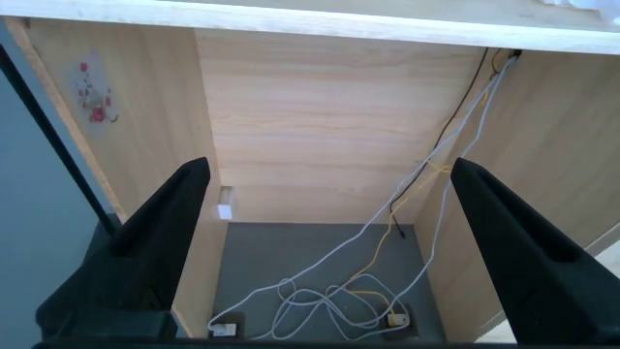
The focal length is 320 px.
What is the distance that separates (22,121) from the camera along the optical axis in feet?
4.038

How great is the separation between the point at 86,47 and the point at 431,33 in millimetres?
356

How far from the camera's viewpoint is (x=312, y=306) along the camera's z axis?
3.412ft

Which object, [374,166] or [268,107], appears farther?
[374,166]

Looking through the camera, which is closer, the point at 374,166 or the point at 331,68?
the point at 331,68

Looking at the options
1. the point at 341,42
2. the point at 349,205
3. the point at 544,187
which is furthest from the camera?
the point at 349,205

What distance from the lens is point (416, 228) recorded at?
4.005 feet

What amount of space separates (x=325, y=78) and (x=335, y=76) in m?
0.027

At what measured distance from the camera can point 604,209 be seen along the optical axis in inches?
21.75

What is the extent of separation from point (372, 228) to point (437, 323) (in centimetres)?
37.3

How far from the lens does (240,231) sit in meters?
1.184

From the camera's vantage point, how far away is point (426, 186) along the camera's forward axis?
1.097 meters

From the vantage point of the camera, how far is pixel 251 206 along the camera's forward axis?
1.155 metres

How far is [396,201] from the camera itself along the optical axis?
1.152 metres

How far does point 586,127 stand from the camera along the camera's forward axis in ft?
1.907

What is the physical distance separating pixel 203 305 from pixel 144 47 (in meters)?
0.678

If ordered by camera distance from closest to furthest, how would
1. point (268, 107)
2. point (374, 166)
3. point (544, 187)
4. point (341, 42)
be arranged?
point (544, 187), point (341, 42), point (268, 107), point (374, 166)

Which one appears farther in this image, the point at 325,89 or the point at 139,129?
the point at 325,89

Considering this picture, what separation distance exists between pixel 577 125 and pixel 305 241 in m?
0.831

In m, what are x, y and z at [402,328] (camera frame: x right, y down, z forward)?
(0.289, 0.448, 1.020)

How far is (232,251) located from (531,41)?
104.0 centimetres

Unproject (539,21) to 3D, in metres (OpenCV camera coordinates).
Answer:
(0.180, -0.128, 0.257)

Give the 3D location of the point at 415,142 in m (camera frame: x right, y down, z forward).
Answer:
(0.315, -0.124, 0.974)
